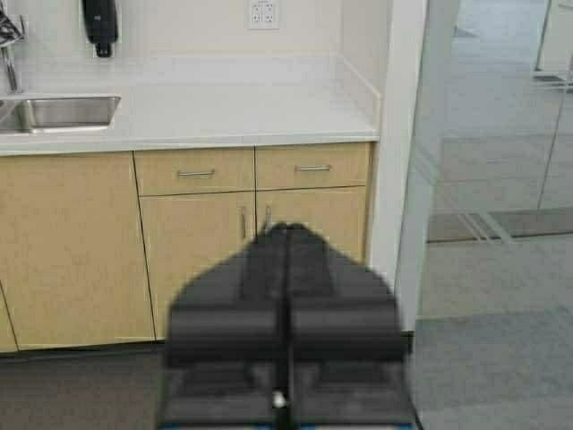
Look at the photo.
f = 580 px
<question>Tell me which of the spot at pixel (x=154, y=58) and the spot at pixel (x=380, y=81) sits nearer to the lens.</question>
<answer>That would be the spot at pixel (x=380, y=81).</answer>
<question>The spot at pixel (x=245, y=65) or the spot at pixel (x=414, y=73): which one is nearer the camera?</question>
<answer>The spot at pixel (x=414, y=73), it seems.</answer>
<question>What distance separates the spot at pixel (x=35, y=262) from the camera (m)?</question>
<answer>Approximately 1.65 m.</answer>
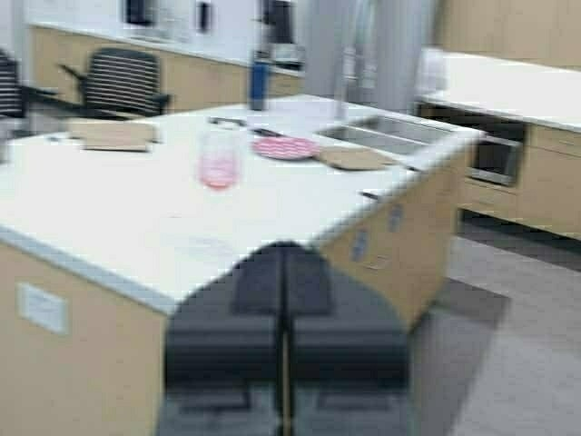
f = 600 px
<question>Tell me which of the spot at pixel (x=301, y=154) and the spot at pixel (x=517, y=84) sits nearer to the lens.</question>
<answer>That would be the spot at pixel (x=301, y=154).</answer>
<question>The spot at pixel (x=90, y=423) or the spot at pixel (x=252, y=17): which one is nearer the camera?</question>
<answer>The spot at pixel (x=90, y=423), it seems.</answer>
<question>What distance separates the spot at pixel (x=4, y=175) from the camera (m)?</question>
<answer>Approximately 1.35 m.</answer>
